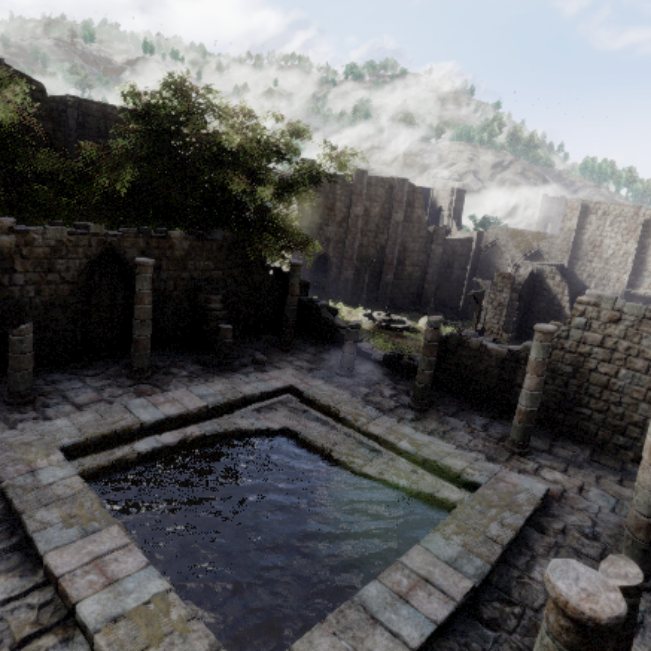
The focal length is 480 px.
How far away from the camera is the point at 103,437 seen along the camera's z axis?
12.1 m

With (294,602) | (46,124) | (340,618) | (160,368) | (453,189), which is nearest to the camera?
(340,618)

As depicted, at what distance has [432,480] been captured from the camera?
13334 millimetres

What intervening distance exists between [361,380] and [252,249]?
7.59m

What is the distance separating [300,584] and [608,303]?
40.5 ft

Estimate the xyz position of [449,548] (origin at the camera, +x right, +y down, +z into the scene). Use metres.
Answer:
(2.43, 4.33, 9.87)

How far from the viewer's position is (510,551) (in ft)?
34.6

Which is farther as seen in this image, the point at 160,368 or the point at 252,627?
the point at 160,368

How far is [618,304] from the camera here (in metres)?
15.0

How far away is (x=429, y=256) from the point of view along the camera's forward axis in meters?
47.1

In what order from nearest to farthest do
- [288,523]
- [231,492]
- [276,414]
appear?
[288,523] < [231,492] < [276,414]

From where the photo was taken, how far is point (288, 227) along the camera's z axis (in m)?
27.0

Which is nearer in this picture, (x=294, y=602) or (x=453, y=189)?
(x=294, y=602)

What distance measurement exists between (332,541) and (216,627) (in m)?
2.99

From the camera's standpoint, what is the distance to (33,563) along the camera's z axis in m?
8.51

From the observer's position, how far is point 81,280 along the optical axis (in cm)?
1621

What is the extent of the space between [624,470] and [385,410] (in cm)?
731

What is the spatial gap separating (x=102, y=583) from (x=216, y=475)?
4252mm

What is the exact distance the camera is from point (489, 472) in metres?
13.0

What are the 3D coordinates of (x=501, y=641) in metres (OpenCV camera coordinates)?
(2.91, 5.17, 8.47)

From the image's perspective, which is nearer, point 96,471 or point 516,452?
point 96,471

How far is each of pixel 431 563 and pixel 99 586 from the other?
5.74 m

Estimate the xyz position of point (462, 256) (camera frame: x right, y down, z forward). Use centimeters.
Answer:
(1414, -721, 4871)
